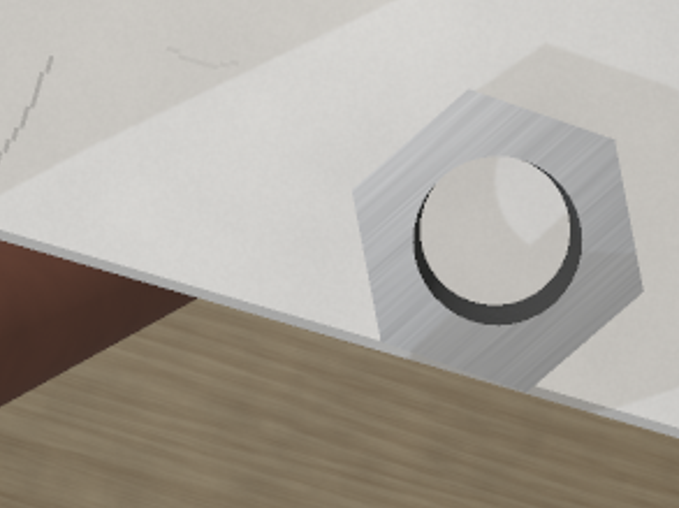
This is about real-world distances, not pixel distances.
Prompt: Quick check: how far is the spot at x=425, y=395 from the spot at x=193, y=168? Tell me briefly.
Response: Close to 37 inches.

Prompt: For this image, is the camera closer to the nut at pixel x=515, y=325 or not, when compared with the spot at x=119, y=182?
Response: yes

Prompt: What distance is the spot at x=161, y=441 from the camera at? Tell me briefly.
Response: Approximately 45 inches.

Prompt: At what distance from the camera does the spot at x=638, y=15 appear? Tell me briefly.
Response: Estimated at 7 inches.

Prompt: Nearer to camera: the spot at x=425, y=395, or the spot at x=28, y=205? Answer in a sentence.
Response: The spot at x=28, y=205 is nearer.

Prompt: How far does the spot at x=480, y=70 lie from the point of view of this shot? Answer in a sentence.
Response: The camera is 7 inches from the spot at x=480, y=70.

Prompt: Compute the norm of the vector from the nut at pixel x=515, y=325 to the spot at x=638, y=15. Answer in a sentence.
Response: That's roughly 2 inches.

Prompt: Straight-line distance, the spot at x=480, y=70 to the spot at x=28, y=205? Tell me briefly.
Response: Approximately 3 inches.

